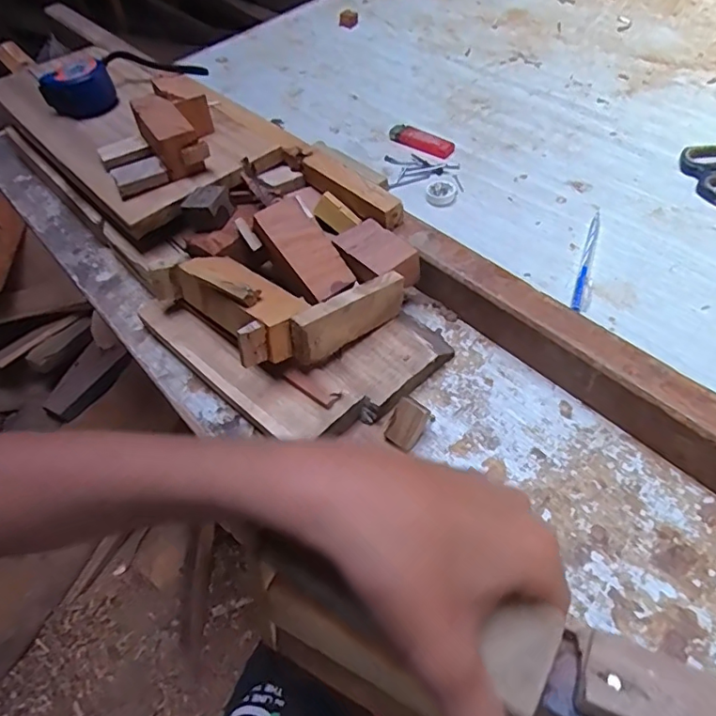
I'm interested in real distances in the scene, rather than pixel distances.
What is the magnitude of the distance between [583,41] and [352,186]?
1.688ft

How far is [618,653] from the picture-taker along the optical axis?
0.223 metres

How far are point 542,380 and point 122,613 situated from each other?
99.7cm

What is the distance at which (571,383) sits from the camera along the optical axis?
403 millimetres

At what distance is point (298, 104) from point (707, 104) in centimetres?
50.7

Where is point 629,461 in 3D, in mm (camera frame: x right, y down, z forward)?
(190, 73, 378)

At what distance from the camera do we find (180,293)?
0.464 meters

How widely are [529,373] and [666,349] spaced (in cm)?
11.3

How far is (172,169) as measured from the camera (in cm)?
49.0

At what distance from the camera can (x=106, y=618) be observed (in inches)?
41.29

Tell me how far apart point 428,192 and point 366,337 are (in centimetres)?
22.2

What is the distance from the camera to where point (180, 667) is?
0.998 meters

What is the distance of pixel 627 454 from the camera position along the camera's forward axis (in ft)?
1.254

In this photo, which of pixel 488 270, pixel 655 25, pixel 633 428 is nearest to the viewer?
pixel 633 428

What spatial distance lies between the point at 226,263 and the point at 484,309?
0.704 feet

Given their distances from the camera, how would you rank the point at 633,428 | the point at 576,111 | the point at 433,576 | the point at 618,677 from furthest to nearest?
1. the point at 576,111
2. the point at 633,428
3. the point at 618,677
4. the point at 433,576

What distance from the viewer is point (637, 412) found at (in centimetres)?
37.0

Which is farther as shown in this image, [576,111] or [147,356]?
[576,111]

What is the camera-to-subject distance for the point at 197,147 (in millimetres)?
488

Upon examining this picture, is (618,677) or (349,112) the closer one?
(618,677)

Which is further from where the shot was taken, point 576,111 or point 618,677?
point 576,111

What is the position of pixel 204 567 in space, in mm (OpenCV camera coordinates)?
(-301, 410, 1055)

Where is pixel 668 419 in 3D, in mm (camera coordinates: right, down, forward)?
(206, 41, 357)
